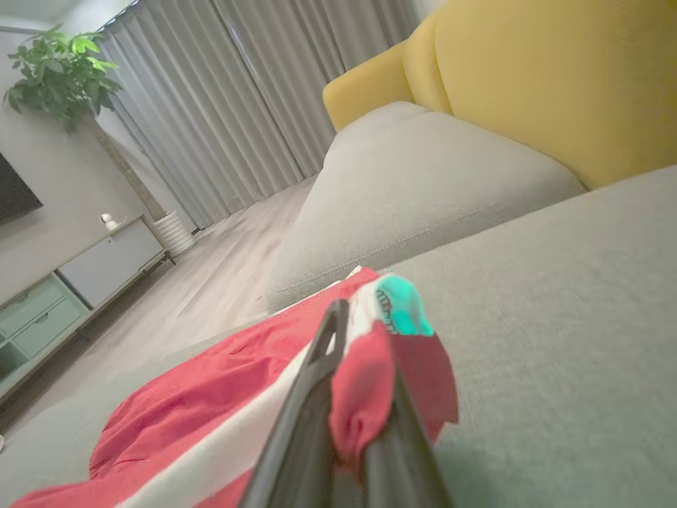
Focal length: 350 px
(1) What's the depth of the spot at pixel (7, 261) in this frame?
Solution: 216.0 cm
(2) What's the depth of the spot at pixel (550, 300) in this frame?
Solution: 23.3 cm
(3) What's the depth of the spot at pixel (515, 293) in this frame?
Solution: 25.5 cm
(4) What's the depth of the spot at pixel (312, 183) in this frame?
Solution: 341.8 cm
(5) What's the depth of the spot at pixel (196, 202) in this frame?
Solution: 397.6 cm
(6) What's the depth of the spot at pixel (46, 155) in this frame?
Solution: 271.0 cm
